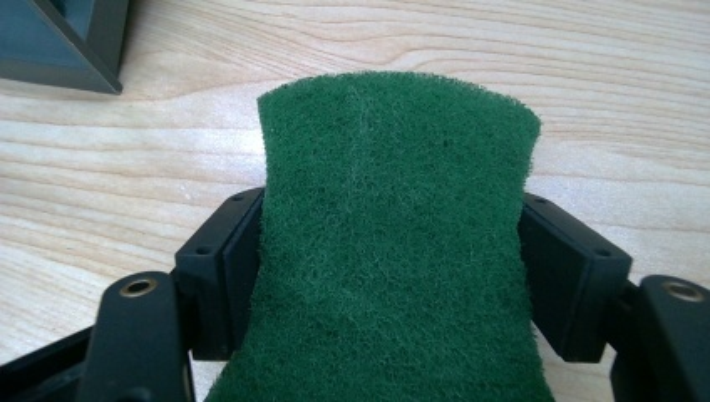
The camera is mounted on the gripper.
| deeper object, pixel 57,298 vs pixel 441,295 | pixel 57,298 |
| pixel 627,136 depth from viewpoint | 12.3cm |
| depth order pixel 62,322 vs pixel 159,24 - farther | pixel 159,24 |
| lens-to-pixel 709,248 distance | 10.9cm |
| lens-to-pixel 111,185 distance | 12.2cm |
